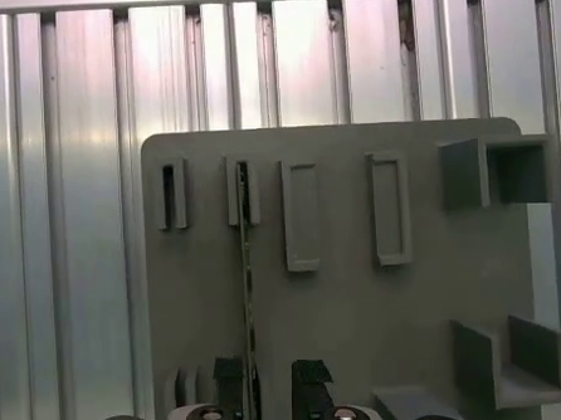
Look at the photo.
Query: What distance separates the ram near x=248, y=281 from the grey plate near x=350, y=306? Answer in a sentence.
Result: The grey plate near x=350, y=306 lies at a distance from the ram near x=248, y=281 of about 0.056 metres.
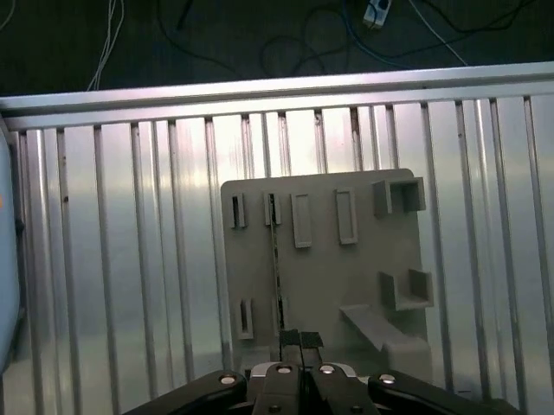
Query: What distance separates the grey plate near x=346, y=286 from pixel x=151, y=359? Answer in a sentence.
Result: Pixel x=151, y=359 lies at a distance from the grey plate near x=346, y=286 of about 0.220 metres.
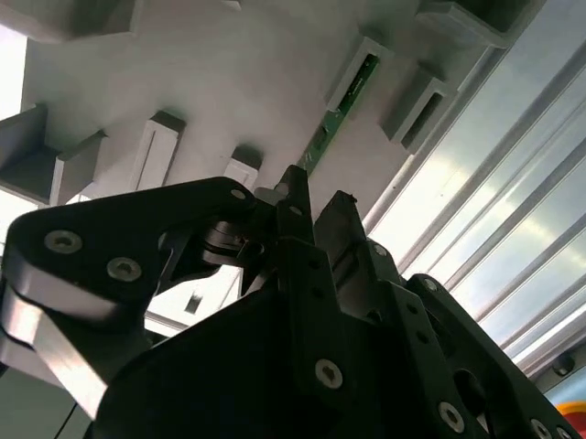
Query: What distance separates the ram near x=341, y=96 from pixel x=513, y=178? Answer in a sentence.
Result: Pixel x=513, y=178 lies at a distance from the ram near x=341, y=96 of about 0.124 metres.
